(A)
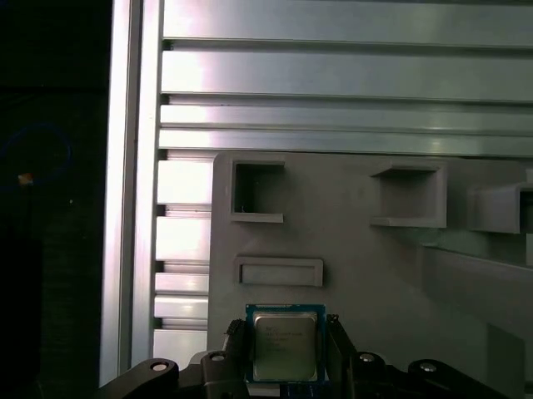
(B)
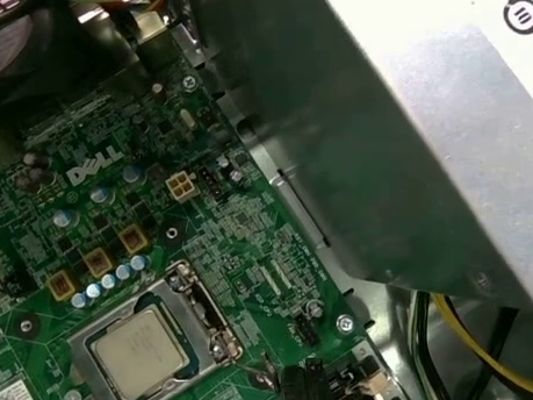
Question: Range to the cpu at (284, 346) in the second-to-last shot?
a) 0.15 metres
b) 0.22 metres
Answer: a

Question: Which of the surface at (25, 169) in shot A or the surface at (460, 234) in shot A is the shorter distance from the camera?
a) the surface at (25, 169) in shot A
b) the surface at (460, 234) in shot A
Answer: b

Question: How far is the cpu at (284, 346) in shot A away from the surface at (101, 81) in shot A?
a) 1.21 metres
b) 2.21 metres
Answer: a

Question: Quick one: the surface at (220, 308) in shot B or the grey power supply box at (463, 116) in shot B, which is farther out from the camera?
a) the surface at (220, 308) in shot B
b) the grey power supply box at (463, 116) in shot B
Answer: a

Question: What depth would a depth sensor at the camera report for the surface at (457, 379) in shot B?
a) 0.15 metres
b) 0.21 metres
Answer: b

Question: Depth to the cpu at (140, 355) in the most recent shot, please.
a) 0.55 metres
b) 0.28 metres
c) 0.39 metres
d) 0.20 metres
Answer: d

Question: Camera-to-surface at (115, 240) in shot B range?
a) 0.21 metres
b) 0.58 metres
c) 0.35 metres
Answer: a

